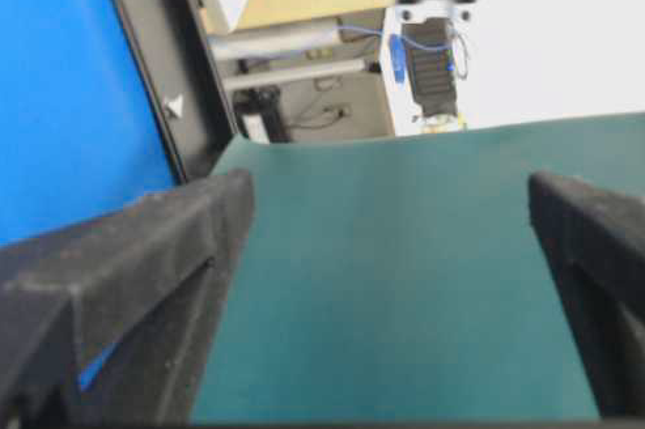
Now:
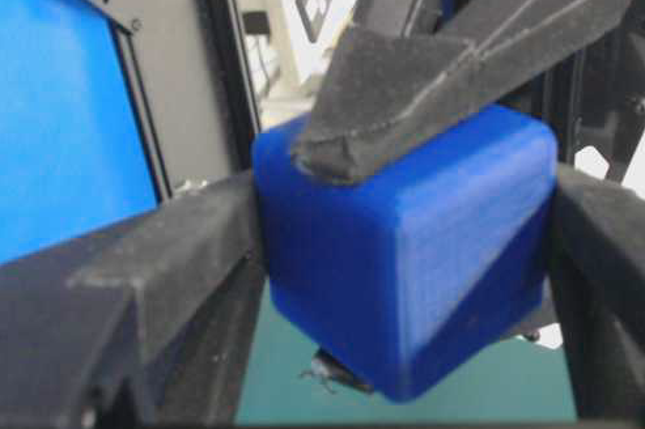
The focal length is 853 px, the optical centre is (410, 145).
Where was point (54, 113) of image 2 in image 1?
[71, 32]
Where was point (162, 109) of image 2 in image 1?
[141, 36]
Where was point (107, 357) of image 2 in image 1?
on the gripper
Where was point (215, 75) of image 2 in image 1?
[172, 12]
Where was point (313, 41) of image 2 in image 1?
out of view
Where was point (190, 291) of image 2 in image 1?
on the gripper
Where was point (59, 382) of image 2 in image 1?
on the gripper
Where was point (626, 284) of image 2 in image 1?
on the gripper
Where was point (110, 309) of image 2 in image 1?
on the gripper
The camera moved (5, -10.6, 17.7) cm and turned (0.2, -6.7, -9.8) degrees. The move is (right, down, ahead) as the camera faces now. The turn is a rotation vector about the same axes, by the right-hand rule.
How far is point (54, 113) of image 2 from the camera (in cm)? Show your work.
Same point in image 1: (71, 32)
Lens distortion: small
Without the rotation = (71, 32) rotated by (-0.2, 6.7, 9.8) degrees = (204, -7)
Shift in x = 204 - 54 = 150 px
Pixels from centre = 204 - 410 = -206 px
Depth = (focal length × move right - pixels from centre × move ahead) / shift = (853 × 5 - (-206) × 17.7) / 150 = (4265 - (-3646.2)) / 150 = 7911.2 / 150 = 52.7 cm
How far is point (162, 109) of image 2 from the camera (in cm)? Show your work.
Same point in image 1: (141, 36)
Lens distortion: small
Without the rotation = (141, 36) rotated by (-0.2, 6.7, 9.8) degrees = (268, 7)
Shift in x = 268 - 162 = 106 px
Pixels from centre = 268 - 410 = -142 px
Depth = (focal length × move right - pixels from centre × move ahead) / shift = (853 × 5 - (-142) × 17.7) / 106 = (4265 - (-2513.4)) / 106 = 6778.4 / 106 = 63.9 cm
